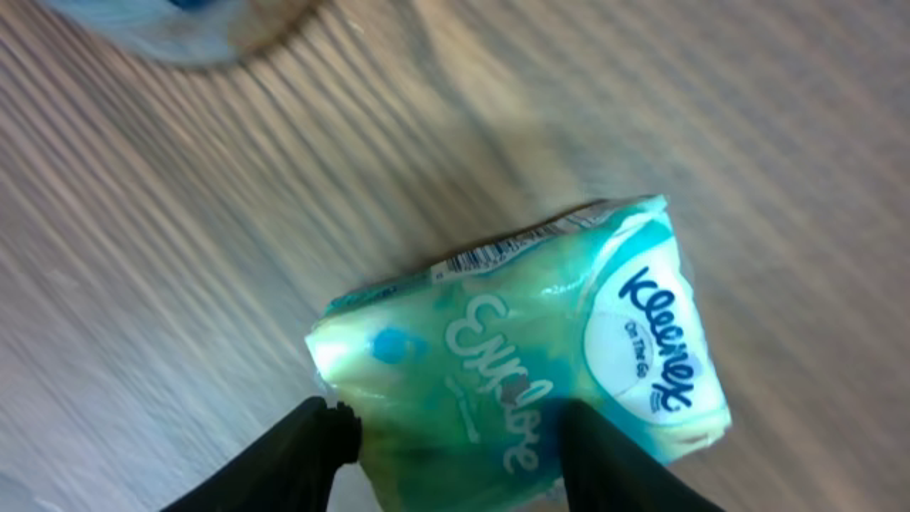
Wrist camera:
Prompt: Distance of the mint-green soft plastic packet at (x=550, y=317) from the gripper fingertips? Answer in a sentence.
Response: The fingertips are 1.2 inches from the mint-green soft plastic packet.

Prompt: Is the gripper to the left of the bottle in the image? (yes/no)
Response: no

Prompt: quick one: wrist camera frame, up or down for the fingers to point at the bottle
Tell me briefly.
Response: Up in the wrist-cam view.

Prompt: fingertips to the bottle, forward component along the gripper's pointing direction only? Tell me briefly.
Response: 1.1 inches or so.

